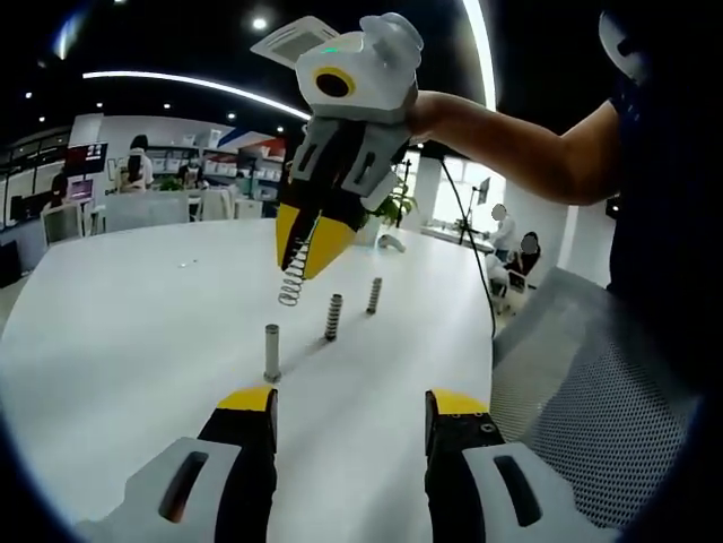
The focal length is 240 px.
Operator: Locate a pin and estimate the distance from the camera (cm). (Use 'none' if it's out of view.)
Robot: (272, 352), 19.2 centimetres
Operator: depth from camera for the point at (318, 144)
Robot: The point at (318, 144) sits about 16.4 centimetres away.
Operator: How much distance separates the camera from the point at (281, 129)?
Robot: Approximately 409.0 centimetres.
